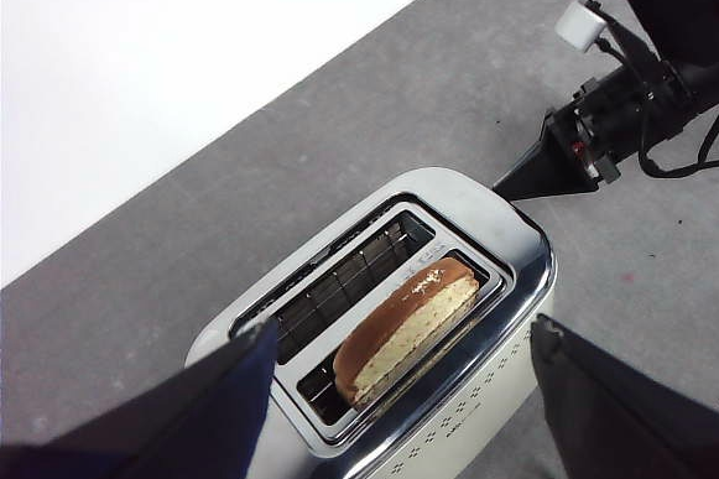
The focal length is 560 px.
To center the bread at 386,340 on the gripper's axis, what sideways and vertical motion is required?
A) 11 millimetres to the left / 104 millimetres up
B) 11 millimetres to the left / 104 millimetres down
B
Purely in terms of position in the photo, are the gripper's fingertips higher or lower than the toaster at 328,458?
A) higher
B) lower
A
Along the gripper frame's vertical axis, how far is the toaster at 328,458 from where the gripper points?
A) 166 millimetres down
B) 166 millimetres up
A
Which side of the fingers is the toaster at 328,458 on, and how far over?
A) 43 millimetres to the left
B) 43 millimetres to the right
A
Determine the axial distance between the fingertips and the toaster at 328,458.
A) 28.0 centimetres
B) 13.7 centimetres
B
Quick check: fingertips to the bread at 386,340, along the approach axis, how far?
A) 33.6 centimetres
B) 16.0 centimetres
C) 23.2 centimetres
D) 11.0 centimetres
B
